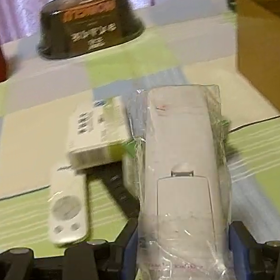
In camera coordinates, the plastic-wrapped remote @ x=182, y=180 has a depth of 165 millimetres.
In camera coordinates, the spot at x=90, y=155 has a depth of 376 millimetres.
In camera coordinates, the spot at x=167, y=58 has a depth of 579 millimetres.
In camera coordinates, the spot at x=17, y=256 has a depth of 93 millimetres.
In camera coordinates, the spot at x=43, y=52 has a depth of 641 millimetres.
